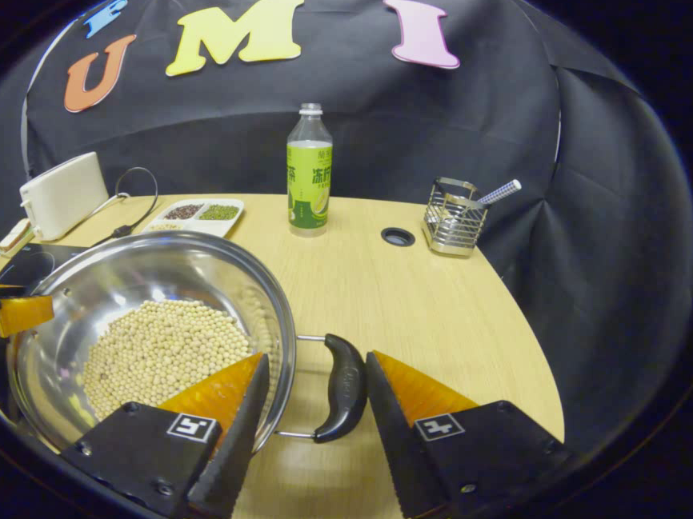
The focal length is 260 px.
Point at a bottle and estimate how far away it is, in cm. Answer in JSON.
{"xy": [309, 173], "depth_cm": 32.6}
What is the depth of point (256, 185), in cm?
62.0
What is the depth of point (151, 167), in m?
0.569
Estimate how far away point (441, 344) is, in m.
0.221
